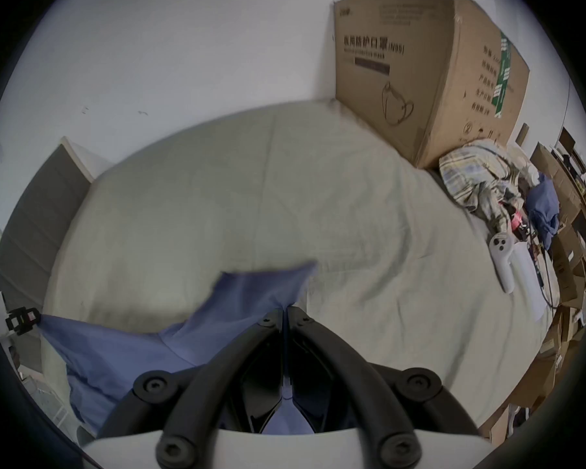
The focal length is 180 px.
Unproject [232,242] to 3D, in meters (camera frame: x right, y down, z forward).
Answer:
(-0.103, 0.014, 0.305)

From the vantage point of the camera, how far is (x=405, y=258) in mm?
264

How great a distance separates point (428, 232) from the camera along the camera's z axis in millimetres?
284

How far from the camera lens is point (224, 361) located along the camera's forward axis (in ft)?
0.183

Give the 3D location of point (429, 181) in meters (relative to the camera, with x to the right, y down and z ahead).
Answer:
(0.333, -0.126, 0.358)

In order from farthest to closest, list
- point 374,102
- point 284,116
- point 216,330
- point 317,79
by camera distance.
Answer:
point 317,79 → point 284,116 → point 374,102 → point 216,330

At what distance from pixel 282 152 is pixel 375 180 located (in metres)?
0.240

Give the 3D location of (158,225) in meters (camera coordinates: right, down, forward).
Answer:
(-0.303, -0.019, 0.345)

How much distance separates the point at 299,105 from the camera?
2.112ft

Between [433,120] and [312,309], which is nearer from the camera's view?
[312,309]

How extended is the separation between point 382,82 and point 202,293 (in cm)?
68.3

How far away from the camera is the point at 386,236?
28.9 cm

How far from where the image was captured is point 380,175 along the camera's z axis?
14.62 inches

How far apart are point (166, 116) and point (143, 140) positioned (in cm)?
19.3

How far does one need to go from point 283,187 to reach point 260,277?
0.195 meters

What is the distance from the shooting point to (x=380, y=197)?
0.336m

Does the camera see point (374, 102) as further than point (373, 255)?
Yes

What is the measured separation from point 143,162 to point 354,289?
0.839 meters

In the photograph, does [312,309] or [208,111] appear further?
[208,111]

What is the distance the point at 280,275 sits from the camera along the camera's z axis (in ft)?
0.868

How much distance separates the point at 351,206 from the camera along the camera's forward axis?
12.93 inches

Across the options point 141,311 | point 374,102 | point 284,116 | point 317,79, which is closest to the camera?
point 141,311

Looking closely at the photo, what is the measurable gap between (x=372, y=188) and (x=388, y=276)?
0.617 feet
